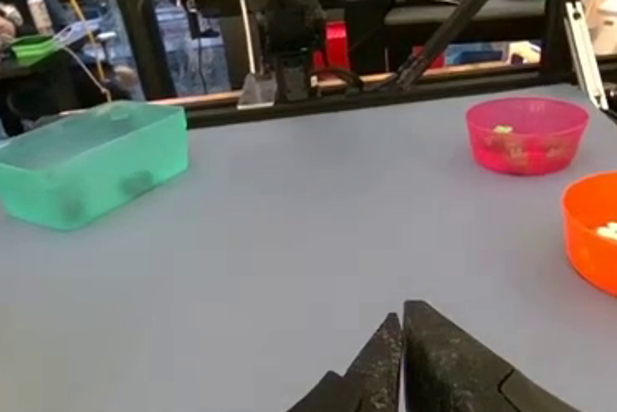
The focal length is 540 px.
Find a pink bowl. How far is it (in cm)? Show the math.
Position in the image: (533, 153)
Edges: (470, 136), (581, 136)
Size in the image = 581 - 470 = 111 px
Real size ≈ 10.2 cm
Distance = focal length × real size / size in the image = 540 × 10.2 / 111 = 49.6 cm
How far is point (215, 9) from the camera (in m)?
0.587
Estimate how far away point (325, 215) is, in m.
0.485
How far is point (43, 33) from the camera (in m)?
2.217
